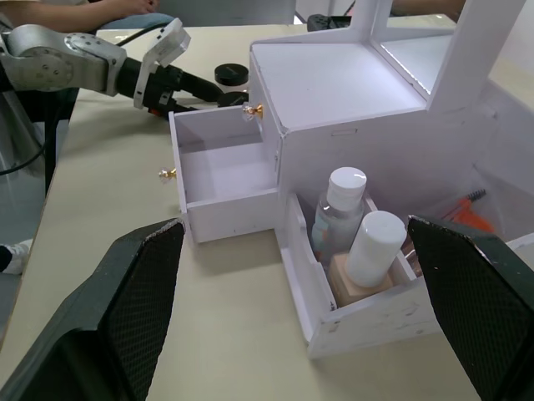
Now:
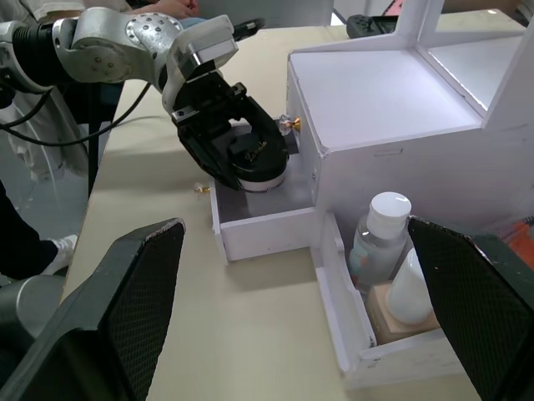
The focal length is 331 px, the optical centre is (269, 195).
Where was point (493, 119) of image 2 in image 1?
[435, 102]
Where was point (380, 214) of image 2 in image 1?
[338, 186]
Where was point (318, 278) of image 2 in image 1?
[283, 259]
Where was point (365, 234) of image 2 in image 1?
[325, 208]
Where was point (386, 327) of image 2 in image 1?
[346, 291]
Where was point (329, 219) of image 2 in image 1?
[292, 199]
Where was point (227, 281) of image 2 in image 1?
[194, 264]
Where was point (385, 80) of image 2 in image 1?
[342, 69]
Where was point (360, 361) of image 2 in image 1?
[322, 324]
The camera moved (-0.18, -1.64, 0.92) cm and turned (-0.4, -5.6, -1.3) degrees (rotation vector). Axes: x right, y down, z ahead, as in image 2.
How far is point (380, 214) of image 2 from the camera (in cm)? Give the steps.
In image 1: (338, 186)
Lens distortion: small
Corrected for the turn = (338, 186) rotated by (0.4, 5.6, 1.3) degrees = (373, 185)
Parallax in y = 185 - 214 = -29 px
Pixels from centre = 185 - 195 = -10 px
Depth = (focal length * move down - pixels from centre * move ahead) / parallax = (331 * (-1.64) - (-10) * 0.92) / (-29) = (-542.84 - (-9.2)) / (-29) = -533.64 / (-29) = 18.4 cm
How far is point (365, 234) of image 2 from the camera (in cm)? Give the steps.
In image 1: (325, 208)
Lens distortion: small
Corrected for the turn = (325, 208) rotated by (0.4, 5.6, 1.3) degrees = (359, 208)
Parallax in y = 208 - 234 = -26 px
Pixels from centre = 208 - 195 = 13 px
Depth = (focal length * move down - pixels from centre * move ahead) / parallax = (331 * (-1.64) - 13 * 0.92) / (-26) = (-542.84 - 11.96) / (-26) = -554.8 / (-26) = 21.3 cm
